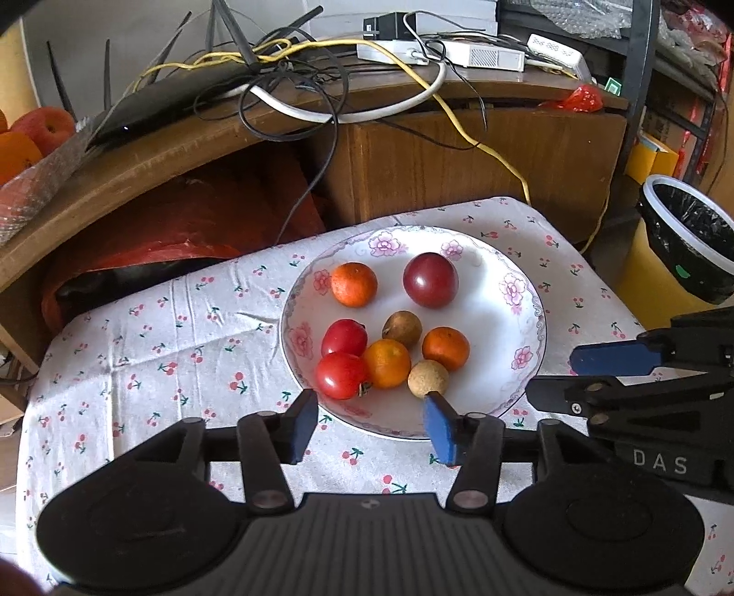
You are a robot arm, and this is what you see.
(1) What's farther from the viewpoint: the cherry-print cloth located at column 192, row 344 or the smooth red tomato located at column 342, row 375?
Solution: The cherry-print cloth is deeper.
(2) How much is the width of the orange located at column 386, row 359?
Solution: Just about 26 mm.
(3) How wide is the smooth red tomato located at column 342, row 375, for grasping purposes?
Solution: 31 mm wide.
